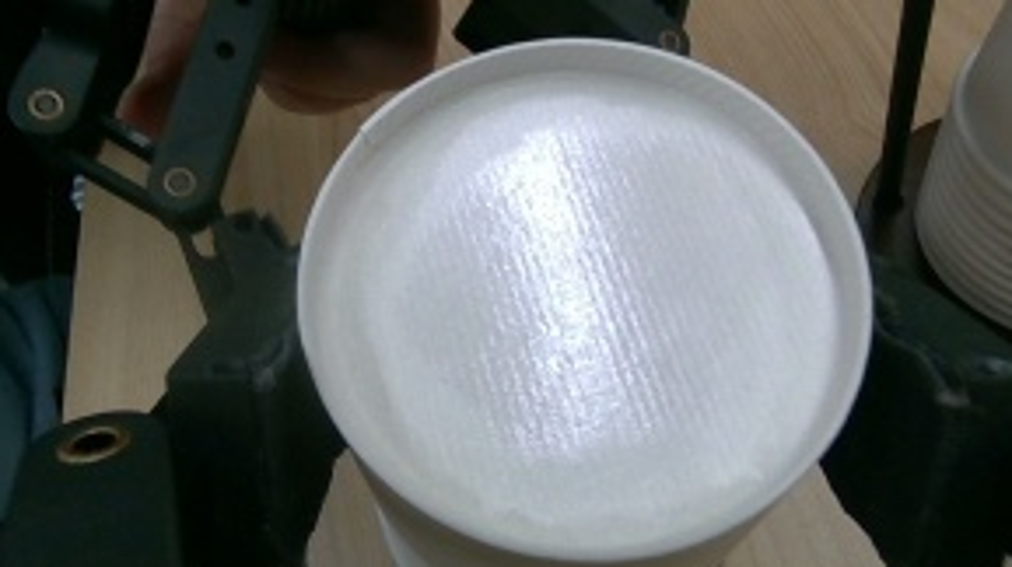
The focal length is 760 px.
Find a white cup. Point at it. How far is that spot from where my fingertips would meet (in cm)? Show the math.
Where the fingertips would meet: pixel (566, 295), depth ~ 11.2 cm
White cup: pixel (586, 299), depth ~ 7.6 cm
Forward = object depth - fingertip depth = 7.6 - 11.2 = -3.6 cm
Right of the fingertips ~ -0.1 cm
Down from the fingertips ~ -0.2 cm
Distance = sqrt(forward**2 + right**2 + down**2) = sqrt((-3.6)**2 + (-0.1)**2 + (-0.2)**2) = 3.6 cm
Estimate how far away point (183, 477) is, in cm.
6.9
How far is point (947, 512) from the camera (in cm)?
7.2
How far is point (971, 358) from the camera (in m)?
0.071
